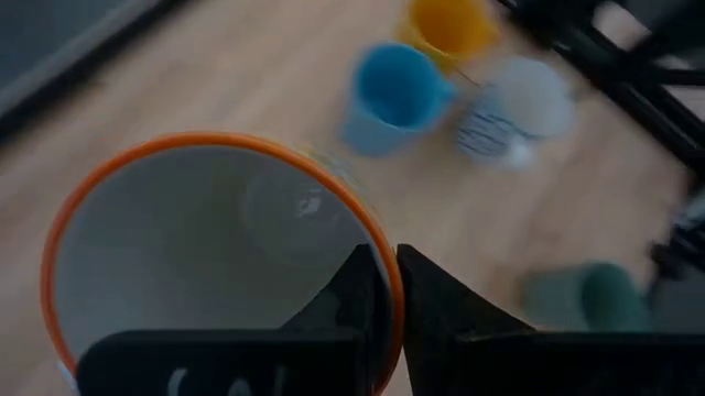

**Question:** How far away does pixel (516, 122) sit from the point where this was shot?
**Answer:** 32.6 cm

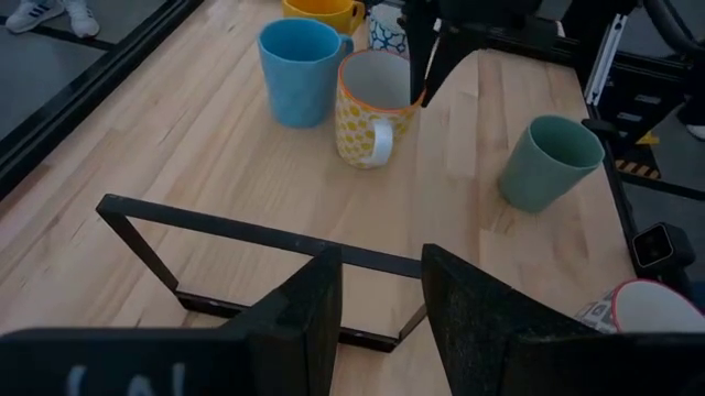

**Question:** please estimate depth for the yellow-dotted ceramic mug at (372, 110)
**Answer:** 31.7 cm

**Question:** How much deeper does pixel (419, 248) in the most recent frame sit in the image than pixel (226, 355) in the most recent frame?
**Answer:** 37.8 cm

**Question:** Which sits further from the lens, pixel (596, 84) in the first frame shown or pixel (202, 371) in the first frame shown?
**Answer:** Pixel (596, 84) in the first frame shown

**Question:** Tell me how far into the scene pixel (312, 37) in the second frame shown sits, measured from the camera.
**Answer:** 40.5 cm

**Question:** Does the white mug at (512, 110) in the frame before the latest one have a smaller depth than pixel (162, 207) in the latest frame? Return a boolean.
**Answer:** False

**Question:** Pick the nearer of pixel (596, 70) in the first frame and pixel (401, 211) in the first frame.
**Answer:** Pixel (401, 211) in the first frame

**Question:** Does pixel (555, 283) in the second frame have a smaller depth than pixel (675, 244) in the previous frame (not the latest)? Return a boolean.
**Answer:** True

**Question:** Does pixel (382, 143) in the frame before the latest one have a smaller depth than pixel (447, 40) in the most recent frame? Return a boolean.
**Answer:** False

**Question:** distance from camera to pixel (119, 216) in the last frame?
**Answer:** 19.9 cm

